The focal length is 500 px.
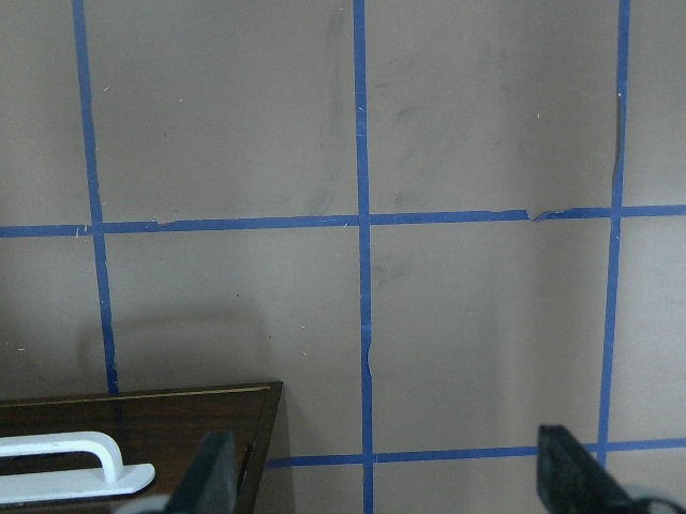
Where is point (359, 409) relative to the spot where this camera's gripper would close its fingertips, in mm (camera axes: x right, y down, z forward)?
(3, 91, 329)

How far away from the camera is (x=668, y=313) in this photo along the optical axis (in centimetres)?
48.5

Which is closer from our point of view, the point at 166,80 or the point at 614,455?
the point at 166,80

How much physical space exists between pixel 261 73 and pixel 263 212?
12.3 cm

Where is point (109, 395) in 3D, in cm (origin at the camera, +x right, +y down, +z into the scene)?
(-22.4, 13.1, 47.4)

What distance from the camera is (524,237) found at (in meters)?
0.469

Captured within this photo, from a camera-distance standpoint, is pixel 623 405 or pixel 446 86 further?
pixel 623 405

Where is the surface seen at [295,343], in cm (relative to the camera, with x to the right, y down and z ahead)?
(-4.7, 8.1, 47.8)

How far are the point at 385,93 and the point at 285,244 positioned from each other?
164mm

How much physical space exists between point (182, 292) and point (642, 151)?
0.448 metres

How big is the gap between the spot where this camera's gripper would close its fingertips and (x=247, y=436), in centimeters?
25.5

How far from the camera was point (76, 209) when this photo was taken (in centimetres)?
45.2

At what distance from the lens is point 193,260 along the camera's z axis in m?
0.462

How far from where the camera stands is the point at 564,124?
45.4 centimetres

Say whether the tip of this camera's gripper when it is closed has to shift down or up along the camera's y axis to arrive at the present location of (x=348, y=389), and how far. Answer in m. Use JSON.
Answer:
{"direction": "down", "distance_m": 0.070}

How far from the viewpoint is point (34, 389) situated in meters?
0.477

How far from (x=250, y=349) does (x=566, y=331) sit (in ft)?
1.007

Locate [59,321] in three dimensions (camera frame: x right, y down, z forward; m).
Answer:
(-0.268, 0.059, 0.467)

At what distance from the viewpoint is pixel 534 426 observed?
0.498 meters

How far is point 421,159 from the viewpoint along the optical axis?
17.90 inches

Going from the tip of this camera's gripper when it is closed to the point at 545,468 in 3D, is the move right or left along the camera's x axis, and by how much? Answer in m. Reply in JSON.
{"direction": "right", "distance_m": 0.044}

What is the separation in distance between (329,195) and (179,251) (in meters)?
0.148

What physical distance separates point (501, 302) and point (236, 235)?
0.849 ft

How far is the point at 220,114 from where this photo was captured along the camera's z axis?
0.443m

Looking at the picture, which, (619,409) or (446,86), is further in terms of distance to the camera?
(619,409)
